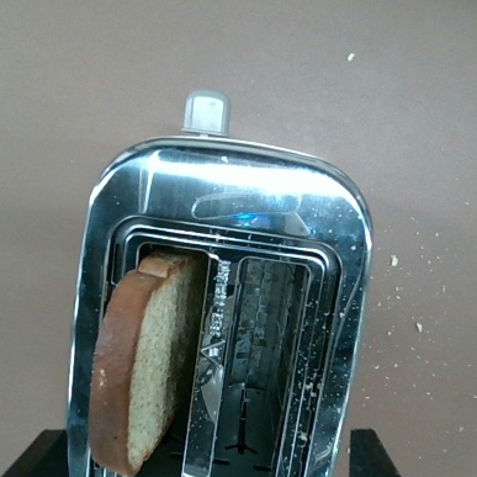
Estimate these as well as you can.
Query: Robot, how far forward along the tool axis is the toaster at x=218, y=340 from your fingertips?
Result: 8.6 centimetres.
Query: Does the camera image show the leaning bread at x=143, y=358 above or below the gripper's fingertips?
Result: Above.
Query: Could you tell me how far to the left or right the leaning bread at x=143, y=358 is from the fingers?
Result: 3.4 centimetres left.
